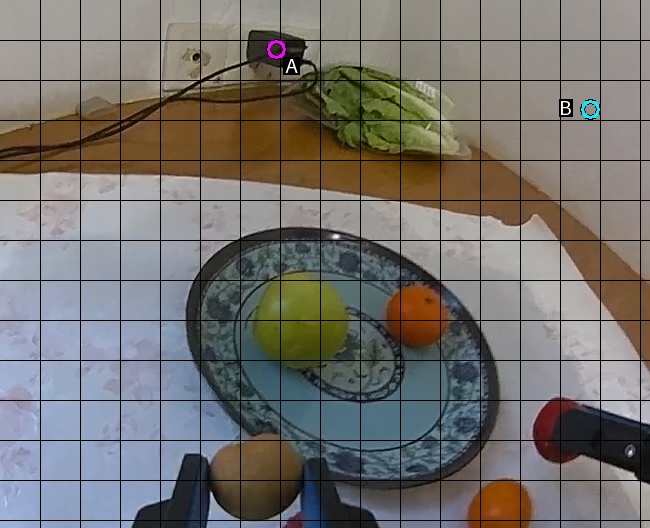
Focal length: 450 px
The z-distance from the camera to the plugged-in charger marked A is 20 inches.
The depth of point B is 22 inches.
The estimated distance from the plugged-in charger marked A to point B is 18 inches.
